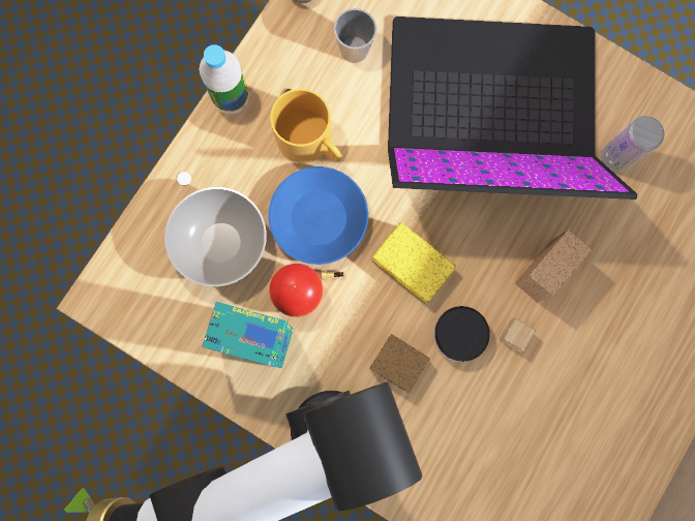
The camera's distance to the box @ 248,335 comes out to three feet.
Straight-line distance, pixel 368,16 to the box @ 248,335: two feet.
Between pixel 313,280 and the mug @ 303,126, the distance is one foot.
The plate @ 318,215 has a depth from the camera of four feet.
The camera sees the mug @ 303,126 at a depth of four feet.
Along the camera's viewing axis, pixel 313,280 is four feet out.
The scene depth at pixel 234,103 is four feet.
The camera sees pixel 324,112 at a depth of four feet.
